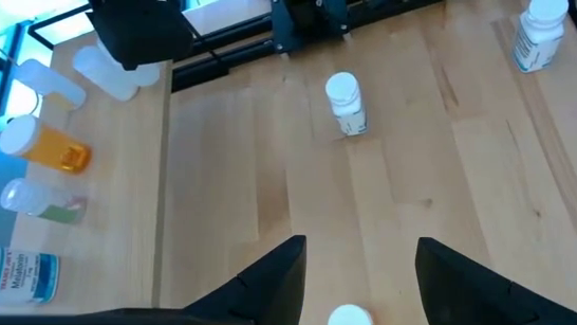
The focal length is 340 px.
Operator: How far is the white cap at (351, 323) in front of your fingers, counting only the gripper's forward direction?
1: 0.182 metres
2: 0.085 metres
3: 0.389 metres
Robot: 1
Operator: How far is the translucent white bottle at (48, 202) in front of your fingers, counting only the gripper's forward direction?
1: 0.111 metres
2: 0.028 metres
3: 0.055 metres
4: 0.222 metres
Robot: 4
Operator: Give the lateral move that would center the gripper on the translucent white bottle at (48, 202).
1: 0.299 metres left
2: 0.299 metres right
Robot: 1
Operator: Seen from my wrist camera, is the white cap at (351, 323) above or below my line, and how far?
1: 0.184 metres up
2: 0.184 metres down
Robot: 2
